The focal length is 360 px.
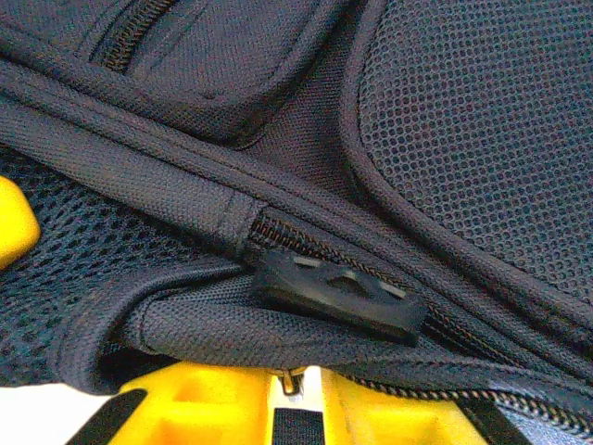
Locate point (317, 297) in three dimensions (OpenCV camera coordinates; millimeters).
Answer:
(4, 14, 66)

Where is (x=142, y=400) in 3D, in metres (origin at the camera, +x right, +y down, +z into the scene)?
(-0.026, 0.030, 0.061)

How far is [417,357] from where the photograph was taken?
65mm

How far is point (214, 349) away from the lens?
71mm

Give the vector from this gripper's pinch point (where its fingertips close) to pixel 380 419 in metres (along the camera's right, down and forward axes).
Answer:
(0.012, -0.002, -0.036)

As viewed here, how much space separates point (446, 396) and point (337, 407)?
0.019m

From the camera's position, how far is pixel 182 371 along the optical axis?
7.1cm

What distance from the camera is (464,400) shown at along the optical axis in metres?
0.060

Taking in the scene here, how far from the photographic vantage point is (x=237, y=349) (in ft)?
0.232

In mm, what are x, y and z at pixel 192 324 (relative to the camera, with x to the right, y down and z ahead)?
(-20, 21, 73)

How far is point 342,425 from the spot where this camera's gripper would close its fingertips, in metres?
0.038

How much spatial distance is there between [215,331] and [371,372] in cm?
3.1

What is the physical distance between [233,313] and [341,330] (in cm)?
2.2

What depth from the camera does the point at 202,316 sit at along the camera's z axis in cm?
7.4

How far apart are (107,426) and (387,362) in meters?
0.047

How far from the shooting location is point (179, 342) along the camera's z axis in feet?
0.237

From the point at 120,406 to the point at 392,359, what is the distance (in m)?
0.047

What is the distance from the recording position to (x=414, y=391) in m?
0.064

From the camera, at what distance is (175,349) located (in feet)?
0.237

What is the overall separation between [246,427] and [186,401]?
1.3 cm
